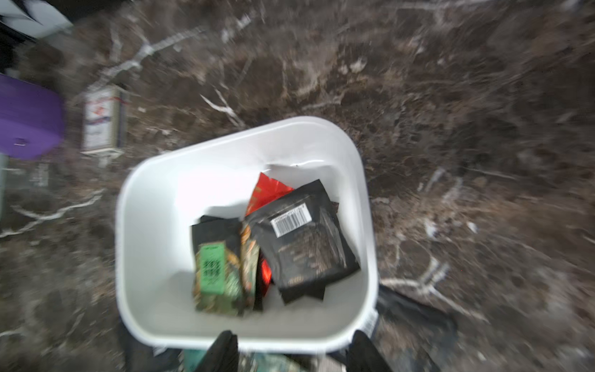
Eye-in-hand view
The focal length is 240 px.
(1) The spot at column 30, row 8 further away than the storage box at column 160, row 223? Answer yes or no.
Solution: Yes
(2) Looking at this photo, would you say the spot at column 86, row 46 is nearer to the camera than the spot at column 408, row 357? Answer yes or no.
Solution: No
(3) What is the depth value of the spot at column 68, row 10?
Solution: 41.4 centimeters
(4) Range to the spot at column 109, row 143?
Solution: 32.5 centimeters
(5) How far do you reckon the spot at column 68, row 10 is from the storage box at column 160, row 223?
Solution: 42.4 centimeters
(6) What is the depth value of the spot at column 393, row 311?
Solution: 20.9 centimeters
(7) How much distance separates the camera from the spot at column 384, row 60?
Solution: 24.8 centimeters
